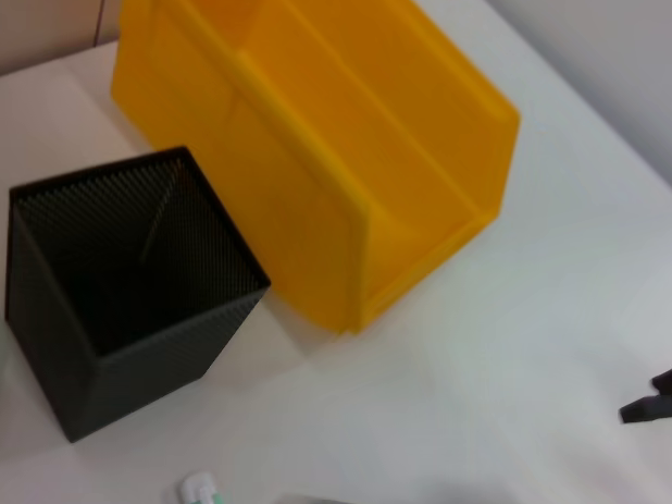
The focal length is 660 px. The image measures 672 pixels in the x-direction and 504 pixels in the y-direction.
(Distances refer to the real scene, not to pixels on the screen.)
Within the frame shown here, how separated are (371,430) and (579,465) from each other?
143 mm

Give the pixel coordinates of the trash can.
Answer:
[318,158]

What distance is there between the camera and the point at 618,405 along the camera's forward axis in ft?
1.491

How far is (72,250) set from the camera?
29.6 centimetres

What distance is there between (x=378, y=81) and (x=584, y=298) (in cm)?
22.7

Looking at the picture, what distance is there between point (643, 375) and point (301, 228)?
0.974 feet

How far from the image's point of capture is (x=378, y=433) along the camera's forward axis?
36.9 centimetres

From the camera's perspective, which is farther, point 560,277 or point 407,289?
point 560,277

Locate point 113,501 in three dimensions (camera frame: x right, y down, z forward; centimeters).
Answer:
(-10.0, 11.2, 29.8)

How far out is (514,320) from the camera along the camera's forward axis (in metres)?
0.455

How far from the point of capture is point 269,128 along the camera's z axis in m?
0.309

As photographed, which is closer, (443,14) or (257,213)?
(257,213)

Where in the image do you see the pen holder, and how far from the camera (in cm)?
(132, 290), 34.6 cm

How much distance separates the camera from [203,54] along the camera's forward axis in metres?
0.315

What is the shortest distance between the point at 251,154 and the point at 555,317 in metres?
0.261

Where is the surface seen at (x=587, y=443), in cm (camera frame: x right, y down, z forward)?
(16.1, 12.2, 42.6)

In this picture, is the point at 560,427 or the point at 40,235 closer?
the point at 40,235

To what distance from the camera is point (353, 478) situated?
350 millimetres

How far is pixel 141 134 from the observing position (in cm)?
40.5
